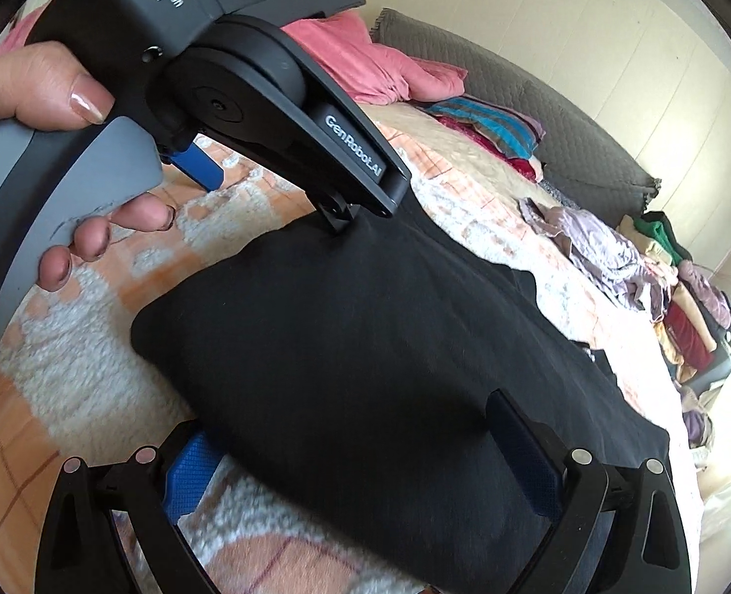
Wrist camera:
pixel [387, 401] distance from lens ... 104 mm.
closest between pixel [538, 290] and pixel [527, 163] ... Pixel [538, 290].
Distance (pixel [284, 416], the garment at [376, 359]) ... 41 mm.
distance from pixel [492, 226] to the grey headboard at [565, 131] ... 1686 mm.
